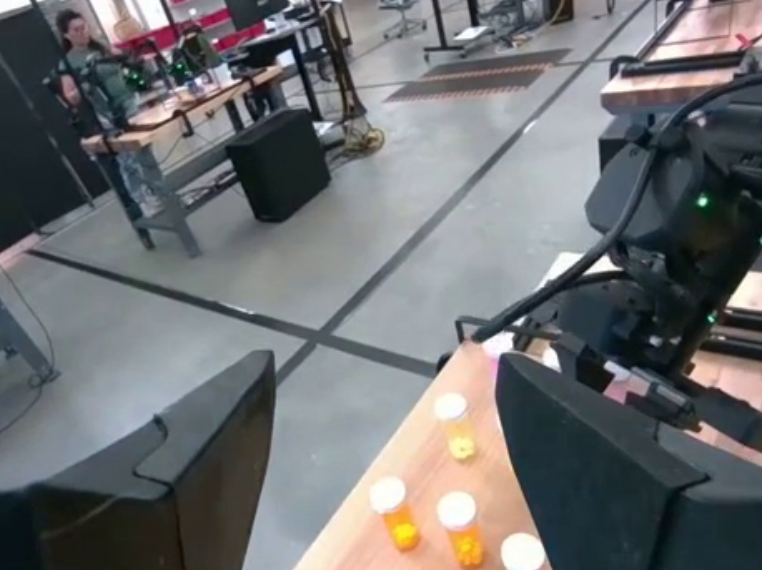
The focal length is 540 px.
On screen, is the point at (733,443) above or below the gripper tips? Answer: The point at (733,443) appears below the gripper tips in the image.
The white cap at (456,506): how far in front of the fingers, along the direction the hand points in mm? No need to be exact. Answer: Something like 207 millimeters.
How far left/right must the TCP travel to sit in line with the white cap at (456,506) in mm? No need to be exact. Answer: 66 millimeters right or so.
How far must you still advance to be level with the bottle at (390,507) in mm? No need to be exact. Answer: About 222 millimeters.
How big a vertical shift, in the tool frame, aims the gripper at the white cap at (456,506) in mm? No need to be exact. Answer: Target offset 221 millimeters down.
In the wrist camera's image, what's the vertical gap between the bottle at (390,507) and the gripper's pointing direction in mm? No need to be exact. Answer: Approximately 235 millimeters down.
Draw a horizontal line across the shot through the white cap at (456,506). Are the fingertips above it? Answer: Yes.
